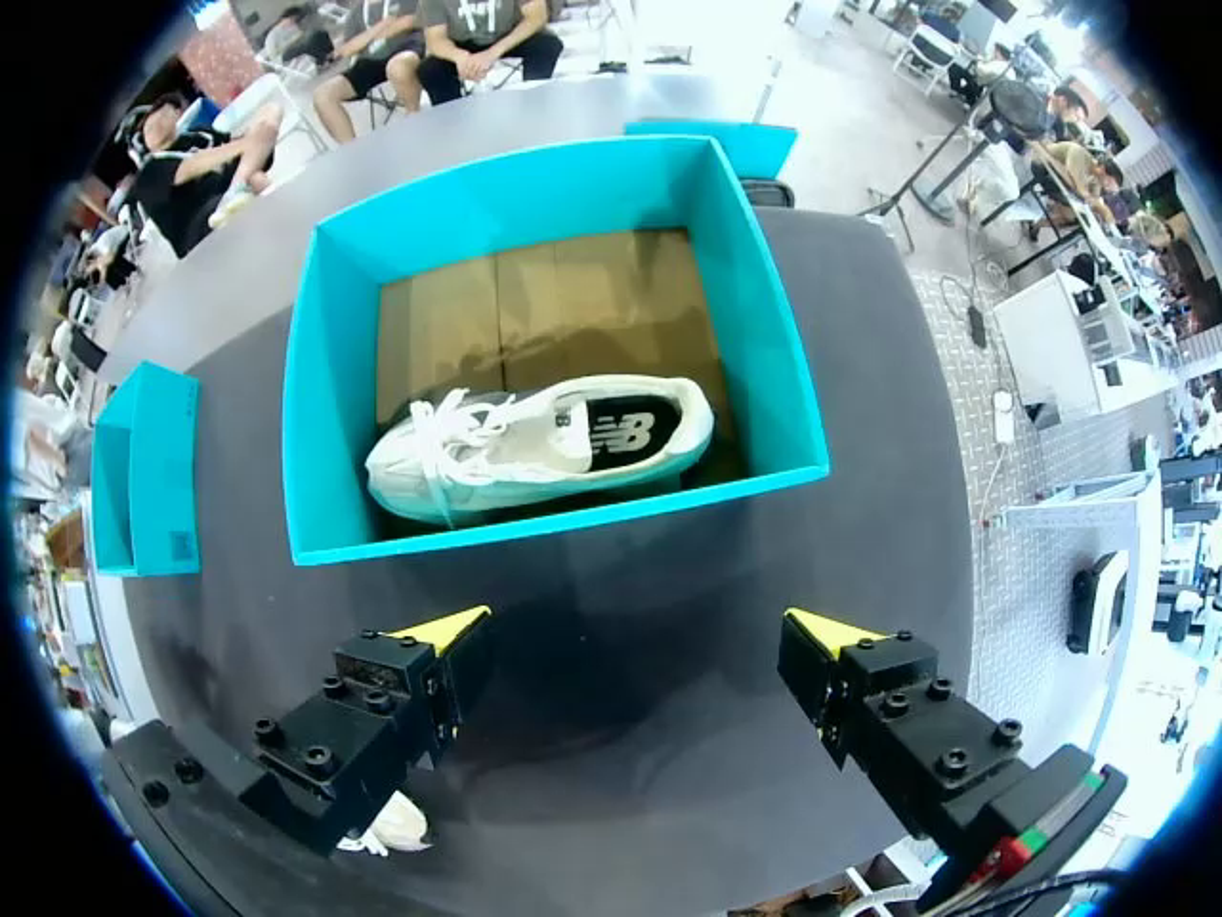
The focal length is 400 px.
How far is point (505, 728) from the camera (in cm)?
32.9
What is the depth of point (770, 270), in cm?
24.6
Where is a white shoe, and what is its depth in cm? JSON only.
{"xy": [545, 446], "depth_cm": 26.1}
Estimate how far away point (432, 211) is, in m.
0.28
